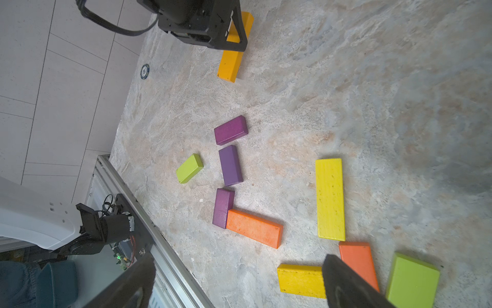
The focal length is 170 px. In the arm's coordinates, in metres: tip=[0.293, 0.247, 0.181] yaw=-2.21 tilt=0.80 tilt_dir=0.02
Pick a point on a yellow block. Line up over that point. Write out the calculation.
Yellow block: pixel (330, 199)
Spot straight below the gripper: (305, 218)
Error right in the picture ≈ 0.033 m
Error up in the picture ≈ 0.027 m
Picture right, in the arm's axes = (cos(yaw), sin(yaw)) = (cos(-2.21), sin(-2.21)) = (-0.597, -0.803)
Picture up, in the arm's axes = (-sin(yaw), cos(yaw)) = (0.803, -0.597)
Move = error right * picture right + error up * picture up = 0.033 * (-0.597, -0.803) + 0.027 * (0.803, -0.597) = (0.002, -0.043) m
Goal = tip + move = (0.293, 0.247) + (0.002, -0.043) = (0.295, 0.204) m
Length of the move = sqrt(0.002^2 + (-0.043)^2) = 0.043 m
Lined up before moving (within 0.02 m)? 0.043 >= 0.02, so no
